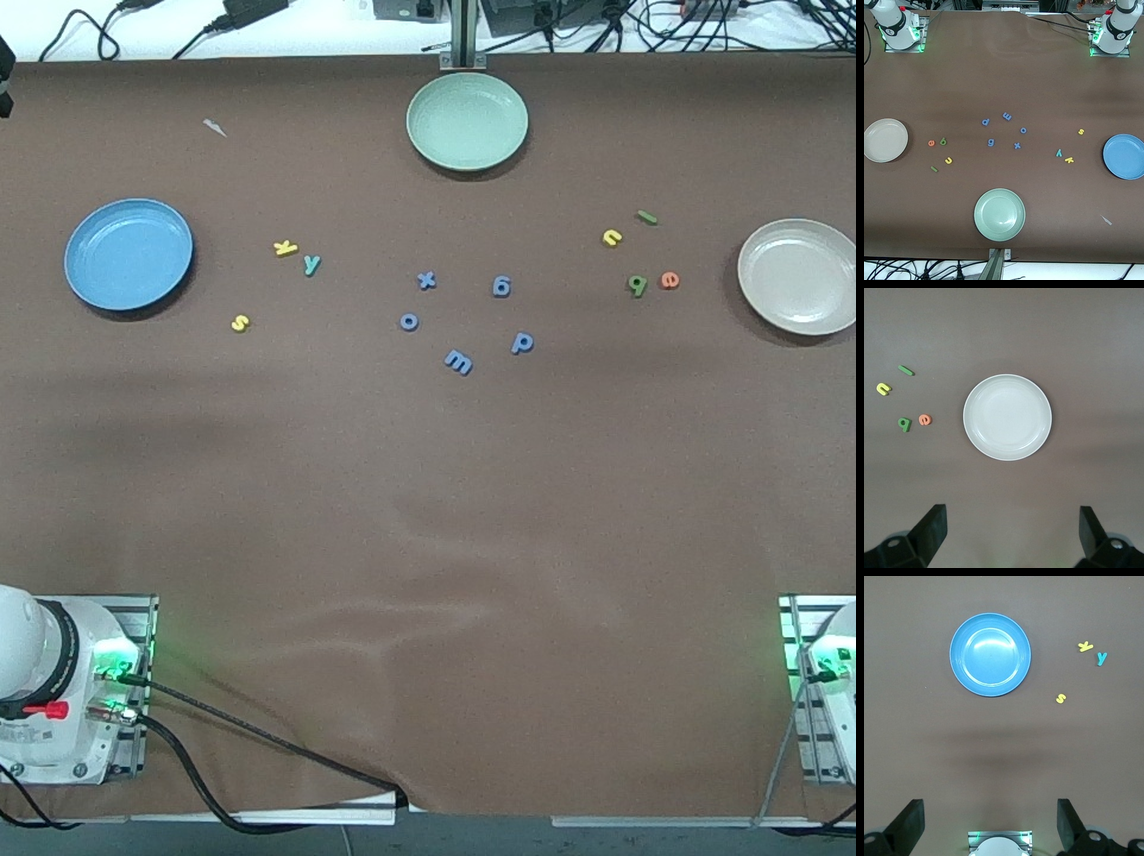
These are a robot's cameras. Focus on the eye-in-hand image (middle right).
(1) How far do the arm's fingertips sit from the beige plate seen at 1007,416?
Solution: 374 mm
